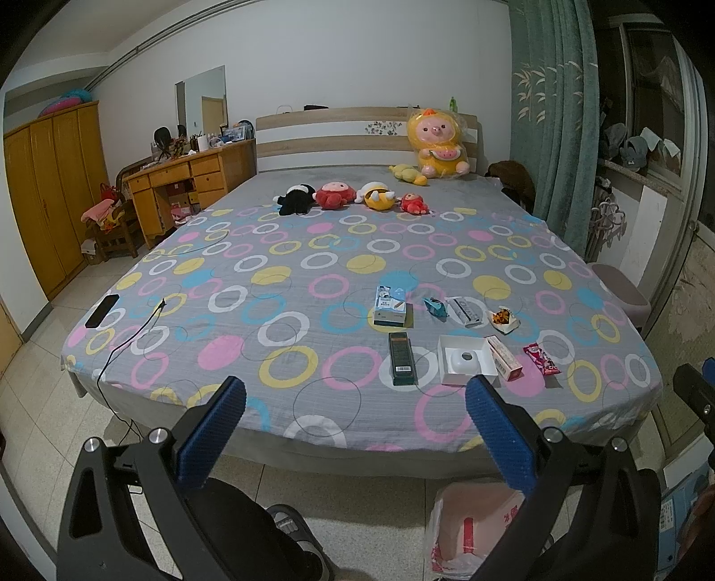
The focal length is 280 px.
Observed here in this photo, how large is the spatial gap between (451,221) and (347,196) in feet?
1.550

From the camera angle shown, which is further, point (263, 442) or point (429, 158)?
point (429, 158)

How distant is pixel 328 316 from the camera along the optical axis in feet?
1.945

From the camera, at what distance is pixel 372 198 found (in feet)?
3.579

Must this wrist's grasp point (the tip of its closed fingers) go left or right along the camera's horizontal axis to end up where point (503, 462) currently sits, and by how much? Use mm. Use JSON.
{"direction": "right", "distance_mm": 55}

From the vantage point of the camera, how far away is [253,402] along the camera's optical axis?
415 millimetres

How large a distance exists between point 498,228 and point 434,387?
84.1cm

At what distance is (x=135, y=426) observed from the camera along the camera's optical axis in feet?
2.349

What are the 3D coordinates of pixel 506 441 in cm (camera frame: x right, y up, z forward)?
(5.4, -5.0, 7.7)

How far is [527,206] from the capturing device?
4.956 feet

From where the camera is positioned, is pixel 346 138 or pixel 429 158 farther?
pixel 346 138

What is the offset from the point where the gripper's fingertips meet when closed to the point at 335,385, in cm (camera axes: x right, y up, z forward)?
(-3.2, -10.8, 31.6)

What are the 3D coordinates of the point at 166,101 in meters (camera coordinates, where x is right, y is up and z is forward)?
(-1.858, 1.966, 1.682)

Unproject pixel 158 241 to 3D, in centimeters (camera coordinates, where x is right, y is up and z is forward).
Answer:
(-187.7, 56.7, 209.9)

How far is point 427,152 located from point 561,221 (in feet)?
3.153

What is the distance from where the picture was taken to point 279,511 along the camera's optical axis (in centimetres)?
56.4

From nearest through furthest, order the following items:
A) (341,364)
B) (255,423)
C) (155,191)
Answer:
(255,423) < (341,364) < (155,191)

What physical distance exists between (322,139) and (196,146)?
1075 mm

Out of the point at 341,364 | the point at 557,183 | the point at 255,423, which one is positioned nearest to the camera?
the point at 255,423

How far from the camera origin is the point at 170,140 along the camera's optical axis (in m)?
1.873

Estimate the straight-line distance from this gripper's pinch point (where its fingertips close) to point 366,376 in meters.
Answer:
0.343

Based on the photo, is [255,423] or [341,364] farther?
[341,364]

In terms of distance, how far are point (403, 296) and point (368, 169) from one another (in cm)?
163.1

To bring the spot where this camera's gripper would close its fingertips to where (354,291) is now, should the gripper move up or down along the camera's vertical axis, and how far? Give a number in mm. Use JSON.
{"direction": "up", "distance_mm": 57}

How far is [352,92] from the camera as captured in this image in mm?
1687

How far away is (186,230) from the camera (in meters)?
1.110

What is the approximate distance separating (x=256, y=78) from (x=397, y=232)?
200.6 centimetres
